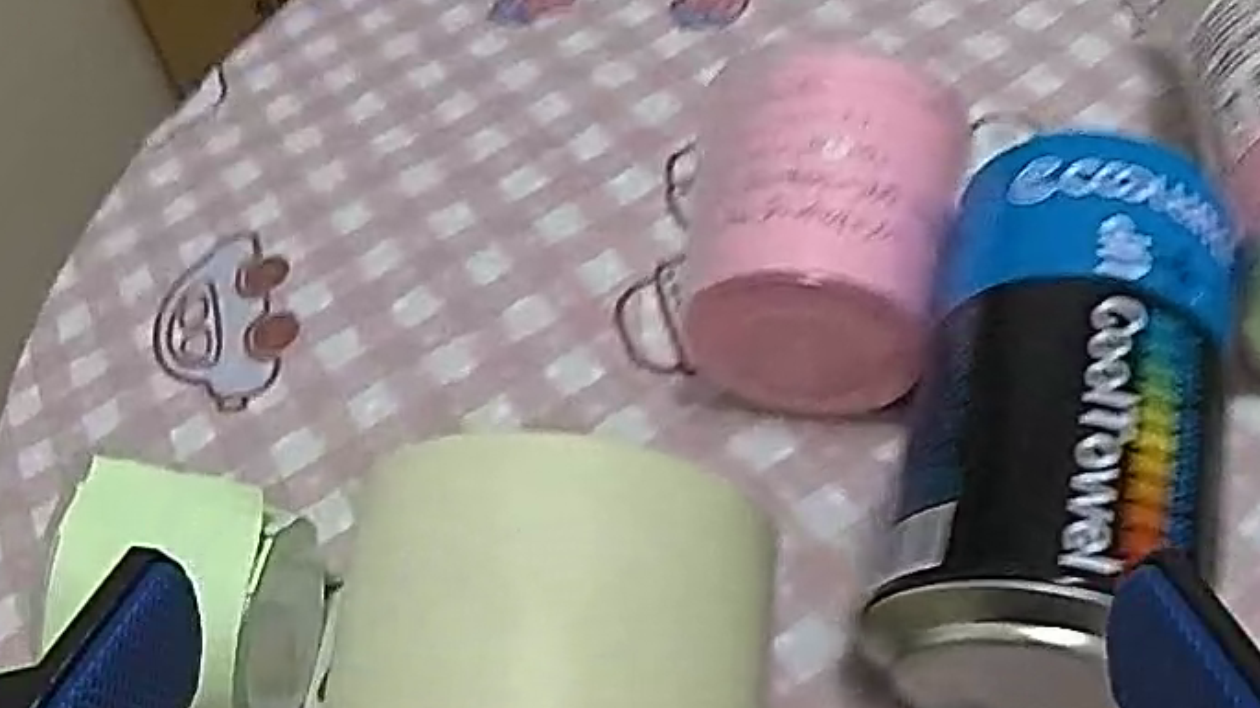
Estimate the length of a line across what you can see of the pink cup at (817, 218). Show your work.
Real size ≈ 8.7 cm
Endpoints: (775, 412), (855, 49)
Size in pixels = √((855 − 775)² + (412 − 49)²) = 372 px
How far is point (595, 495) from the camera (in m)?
0.181
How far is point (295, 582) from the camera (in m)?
0.230
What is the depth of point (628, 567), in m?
0.175
